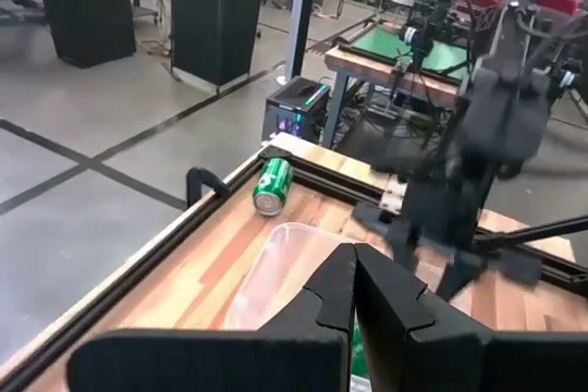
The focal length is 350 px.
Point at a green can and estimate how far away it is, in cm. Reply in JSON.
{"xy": [271, 190], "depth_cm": 67.4}
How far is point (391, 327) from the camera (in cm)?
6.8
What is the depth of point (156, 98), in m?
2.765
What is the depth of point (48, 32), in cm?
330.6
